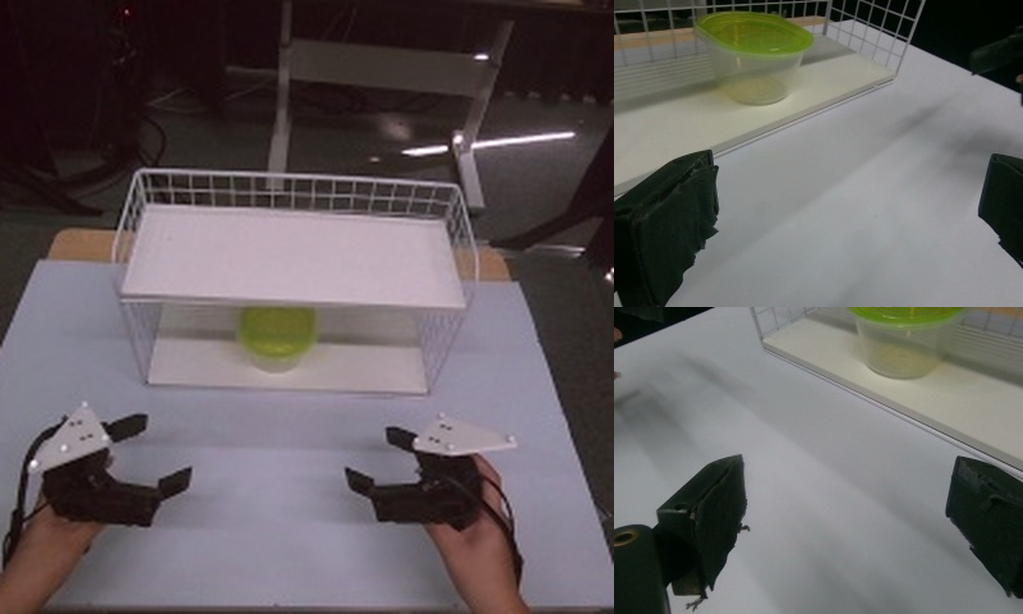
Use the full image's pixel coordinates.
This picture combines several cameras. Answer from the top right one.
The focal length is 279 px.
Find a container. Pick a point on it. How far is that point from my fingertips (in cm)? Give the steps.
Where the fingertips would meet: at (845, 172), depth: about 11.4 cm
Container: at (755, 54), depth: about 22.8 cm
Ahead = object depth - fingertip depth = 22.8 - 11.4 = 11.4 cm
Right of the fingertips: about -6.5 cm
Down from the fingertips: about -8.9 cm
Total distance = sqrt(ahead^2 + right^2 + down^2) = sqrt(11.4^2 + (-6.5)^2 + (-8.9)^2) = 15.9 cm
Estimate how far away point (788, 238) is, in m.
0.19
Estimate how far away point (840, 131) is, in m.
0.30
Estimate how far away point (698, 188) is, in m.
0.08
